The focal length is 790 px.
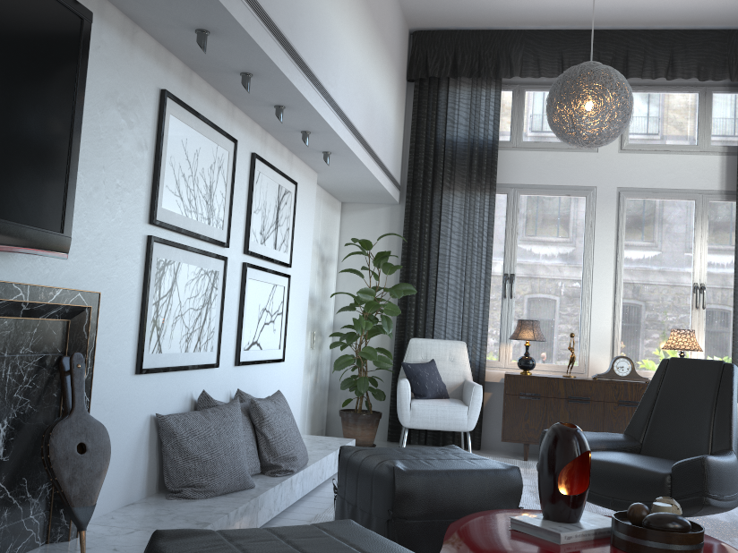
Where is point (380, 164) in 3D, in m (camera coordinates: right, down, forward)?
(0.08, -0.78, 5.48)

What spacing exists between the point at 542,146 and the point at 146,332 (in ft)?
13.4

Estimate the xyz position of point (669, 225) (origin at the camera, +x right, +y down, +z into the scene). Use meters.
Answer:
(2.30, -0.40, 6.03)

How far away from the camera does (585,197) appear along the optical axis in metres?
6.16

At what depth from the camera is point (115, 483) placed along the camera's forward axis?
2.88m

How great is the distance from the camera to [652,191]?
19.9 ft

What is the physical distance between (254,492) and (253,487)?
8 centimetres

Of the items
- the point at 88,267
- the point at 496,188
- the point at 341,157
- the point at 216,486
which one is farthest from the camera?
the point at 496,188

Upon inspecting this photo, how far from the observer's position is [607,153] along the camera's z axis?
6140 millimetres

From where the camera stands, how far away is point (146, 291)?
299cm

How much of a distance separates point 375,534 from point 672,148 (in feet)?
16.4

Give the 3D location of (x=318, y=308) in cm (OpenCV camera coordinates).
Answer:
(-38, 24, 597)

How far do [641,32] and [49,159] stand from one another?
200 inches

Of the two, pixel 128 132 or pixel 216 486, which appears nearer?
pixel 128 132

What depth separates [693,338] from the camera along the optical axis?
5521 millimetres

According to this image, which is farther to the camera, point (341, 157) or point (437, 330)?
point (437, 330)

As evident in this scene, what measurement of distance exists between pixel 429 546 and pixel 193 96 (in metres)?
2.04

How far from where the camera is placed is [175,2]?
2620 millimetres

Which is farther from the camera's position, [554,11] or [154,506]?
[554,11]

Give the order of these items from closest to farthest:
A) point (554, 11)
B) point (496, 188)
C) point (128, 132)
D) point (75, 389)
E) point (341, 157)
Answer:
1. point (75, 389)
2. point (128, 132)
3. point (341, 157)
4. point (554, 11)
5. point (496, 188)

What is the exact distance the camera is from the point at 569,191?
6167 mm

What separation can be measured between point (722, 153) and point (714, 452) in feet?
10.5

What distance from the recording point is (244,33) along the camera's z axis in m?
2.86
